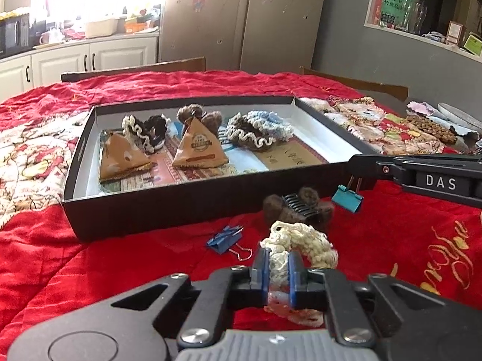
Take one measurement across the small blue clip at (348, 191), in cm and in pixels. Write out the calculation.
True span ≈ 2.3 cm
Edge pixels: (339, 186), (363, 199)
Span in pixels = √((363 - 339)² + (199 - 186)²) = 27 px
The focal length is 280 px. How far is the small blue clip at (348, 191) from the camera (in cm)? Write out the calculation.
Depth = focal length · true span / span in pixels = 280 · 2.3 / 27 = 23.9 cm
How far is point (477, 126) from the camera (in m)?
0.689
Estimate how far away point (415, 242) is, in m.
0.246
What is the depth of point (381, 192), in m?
0.311
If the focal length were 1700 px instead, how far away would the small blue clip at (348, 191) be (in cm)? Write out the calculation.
Depth = focal length · true span / span in pixels = 1700 · 2.3 / 27 = 144.8 cm
